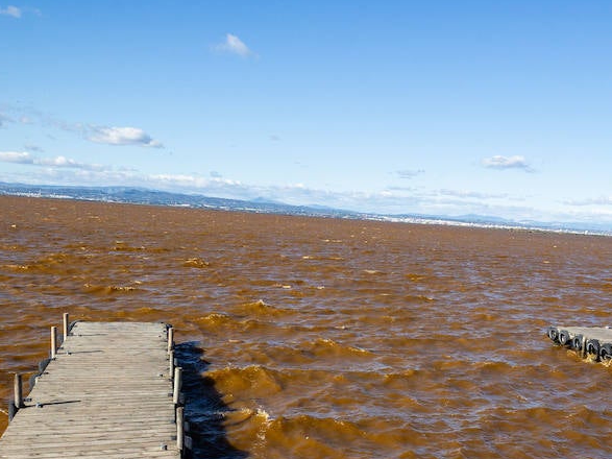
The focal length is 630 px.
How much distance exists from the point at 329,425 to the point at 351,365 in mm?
6030

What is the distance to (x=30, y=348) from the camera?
2370cm

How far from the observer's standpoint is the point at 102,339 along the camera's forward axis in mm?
21698

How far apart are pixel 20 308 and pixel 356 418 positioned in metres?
19.5

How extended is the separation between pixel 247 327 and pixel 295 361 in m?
5.95

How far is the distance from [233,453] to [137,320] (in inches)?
566

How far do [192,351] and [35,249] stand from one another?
33980 millimetres

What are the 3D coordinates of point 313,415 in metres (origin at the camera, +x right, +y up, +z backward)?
(0.23, -5.15, -17.00)

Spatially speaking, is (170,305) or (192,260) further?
(192,260)

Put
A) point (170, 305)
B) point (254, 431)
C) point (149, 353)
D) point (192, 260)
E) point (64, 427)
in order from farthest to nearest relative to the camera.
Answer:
point (192, 260) → point (170, 305) → point (149, 353) → point (254, 431) → point (64, 427)

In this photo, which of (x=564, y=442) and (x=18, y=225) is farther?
(x=18, y=225)

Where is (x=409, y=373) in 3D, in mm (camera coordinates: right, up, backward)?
(3591, -5042, -21082)

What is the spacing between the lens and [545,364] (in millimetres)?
23078

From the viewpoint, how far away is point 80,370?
17.7 m

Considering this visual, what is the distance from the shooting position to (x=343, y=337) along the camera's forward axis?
87.2ft

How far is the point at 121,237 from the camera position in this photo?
72.1 meters

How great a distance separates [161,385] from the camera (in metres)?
16.3

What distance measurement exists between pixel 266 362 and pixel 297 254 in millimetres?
42253

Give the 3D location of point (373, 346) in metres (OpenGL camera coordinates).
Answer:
(2.80, -4.82, -25.08)

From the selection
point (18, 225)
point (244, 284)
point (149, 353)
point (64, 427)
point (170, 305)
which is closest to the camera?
point (64, 427)

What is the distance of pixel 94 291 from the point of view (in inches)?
1409

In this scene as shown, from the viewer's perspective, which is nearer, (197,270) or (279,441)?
(279,441)

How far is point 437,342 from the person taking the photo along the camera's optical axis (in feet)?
85.7
